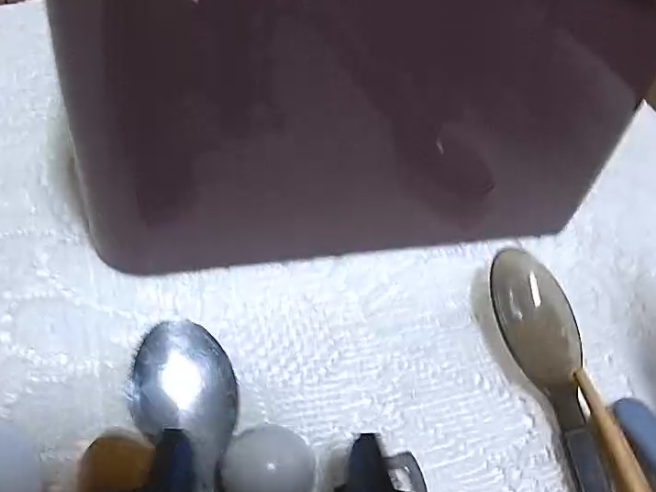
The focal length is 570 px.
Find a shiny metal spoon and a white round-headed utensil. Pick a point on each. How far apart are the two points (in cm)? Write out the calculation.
Shiny metal spoon: at (184, 387), depth ≈ 13.2 cm
White round-headed utensil: at (269, 474), depth ≈ 11.6 cm
Offset in the image plane ≈ 2.6 cm
Depth offset = 13.2 − 11.6 = 1.6 cm
Straight-line distance = √(offset in the image plane² + depth offset²) = √(2.6² + 1.6²) = 3.1 cm
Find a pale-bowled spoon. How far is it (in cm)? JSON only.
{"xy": [536, 323], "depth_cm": 15.3}
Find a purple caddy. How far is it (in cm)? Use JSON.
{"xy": [339, 89], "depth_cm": 12.7}
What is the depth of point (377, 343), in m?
0.160
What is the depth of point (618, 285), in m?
0.185
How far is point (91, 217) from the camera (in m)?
0.156
